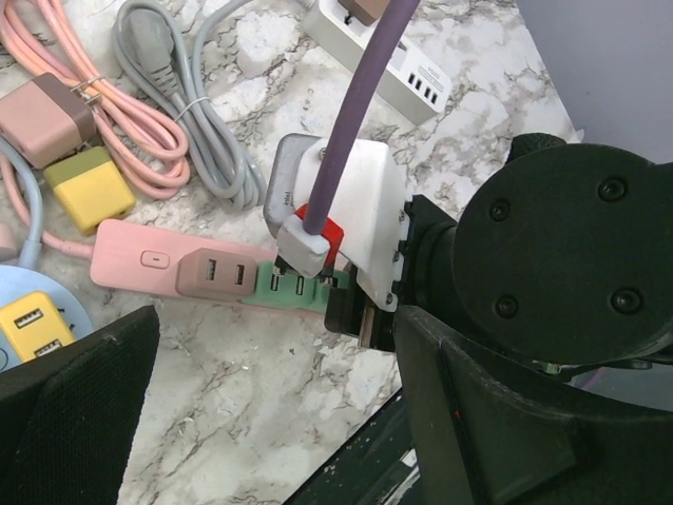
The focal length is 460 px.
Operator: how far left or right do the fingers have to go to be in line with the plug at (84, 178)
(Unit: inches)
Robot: left by 5
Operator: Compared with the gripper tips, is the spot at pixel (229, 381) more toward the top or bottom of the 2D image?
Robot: bottom
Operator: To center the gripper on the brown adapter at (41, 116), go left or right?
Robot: left
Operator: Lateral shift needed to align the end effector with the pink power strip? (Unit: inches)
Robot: left by 4
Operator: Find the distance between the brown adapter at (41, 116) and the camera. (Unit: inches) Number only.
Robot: 11
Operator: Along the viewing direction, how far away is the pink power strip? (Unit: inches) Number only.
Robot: 12
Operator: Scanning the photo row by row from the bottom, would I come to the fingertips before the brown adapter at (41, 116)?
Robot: yes
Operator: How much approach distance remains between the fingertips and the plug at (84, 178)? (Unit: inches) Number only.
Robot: 6
